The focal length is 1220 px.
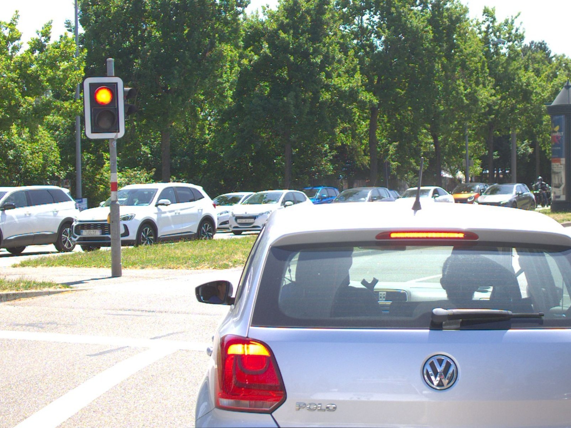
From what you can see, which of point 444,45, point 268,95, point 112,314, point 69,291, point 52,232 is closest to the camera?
point 112,314

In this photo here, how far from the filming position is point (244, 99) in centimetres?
5705

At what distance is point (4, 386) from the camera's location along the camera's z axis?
9.34m

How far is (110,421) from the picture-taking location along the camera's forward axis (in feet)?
26.5

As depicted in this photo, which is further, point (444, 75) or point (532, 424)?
point (444, 75)

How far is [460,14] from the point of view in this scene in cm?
6078

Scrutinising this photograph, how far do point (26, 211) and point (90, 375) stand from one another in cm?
1912

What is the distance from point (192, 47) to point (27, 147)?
724 centimetres

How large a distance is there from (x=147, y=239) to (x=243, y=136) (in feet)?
88.7

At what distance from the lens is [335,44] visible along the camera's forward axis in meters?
54.5

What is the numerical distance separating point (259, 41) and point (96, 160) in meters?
9.77

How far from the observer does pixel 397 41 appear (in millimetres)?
59497

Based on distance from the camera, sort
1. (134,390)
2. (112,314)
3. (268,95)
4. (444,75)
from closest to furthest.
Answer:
(134,390), (112,314), (268,95), (444,75)

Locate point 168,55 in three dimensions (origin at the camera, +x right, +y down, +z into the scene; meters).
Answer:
(-4.24, -5.74, 44.37)

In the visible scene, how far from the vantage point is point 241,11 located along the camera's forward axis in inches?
1771

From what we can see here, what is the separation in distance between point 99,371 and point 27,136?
36419 mm

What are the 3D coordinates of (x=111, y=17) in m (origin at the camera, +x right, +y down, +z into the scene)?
(-6.46, -7.23, 45.21)

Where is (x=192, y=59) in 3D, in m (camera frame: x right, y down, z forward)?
(-3.38, -5.58, 44.30)

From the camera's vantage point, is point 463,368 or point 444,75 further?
point 444,75

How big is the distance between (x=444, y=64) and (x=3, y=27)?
2796 centimetres

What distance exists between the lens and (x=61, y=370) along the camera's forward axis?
1015cm

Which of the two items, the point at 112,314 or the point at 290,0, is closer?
the point at 112,314

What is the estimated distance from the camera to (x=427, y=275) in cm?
404
